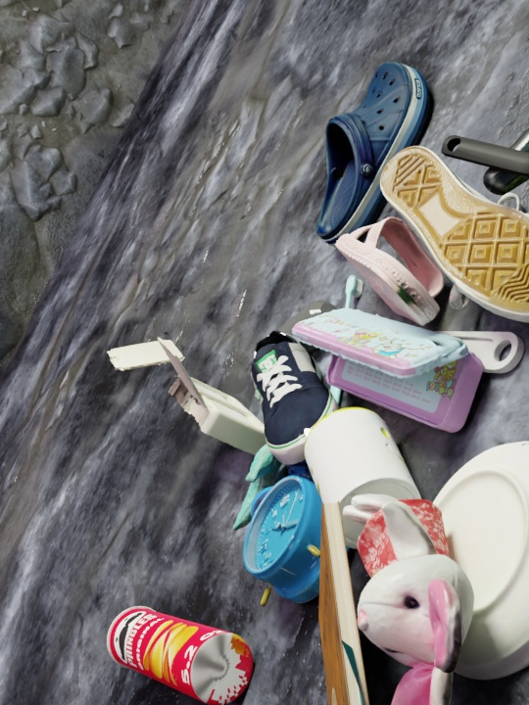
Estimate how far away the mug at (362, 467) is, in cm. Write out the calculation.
Edges: (361, 407), (351, 547)
Real size parallel to the image plane ≈ 12.5 cm
Size in the image = √((361 − 351)² + (547 − 407)²) = 140 px
Focal length ≈ 900 px
Distance from the camera = focal length × real size ÷ size in the image = 900 × 12.5 ÷ 140 = 80.4 cm
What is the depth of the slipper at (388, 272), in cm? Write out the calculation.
Edges: (357, 229), (434, 319)
Real size parallel to the image plane ≈ 11.7 cm
Size in the image = √((434 − 357)² + (319 − 229)²) = 118 px
Distance from the camera = focal length × real size ÷ size in the image = 900 × 11.7 ÷ 118 = 89.2 cm
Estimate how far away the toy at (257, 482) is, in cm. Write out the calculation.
Edges: (268, 446), (234, 530)
Real size parallel to the image plane ≈ 9.6 cm
Size in the image = √((268 − 234)² + (530 − 446)²) = 91 px
Distance from the camera = focal length × real size ÷ size in the image = 900 × 9.6 ÷ 91 = 94.9 cm
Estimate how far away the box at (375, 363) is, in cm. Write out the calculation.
Edges: (292, 325), (474, 398)
Real size parallel to the image plane ≈ 18.3 cm
Size in the image = √((474 − 292)² + (398 − 325)²) = 196 px
Distance from the camera = focal length × real size ÷ size in the image = 900 × 18.3 ÷ 196 = 84.0 cm
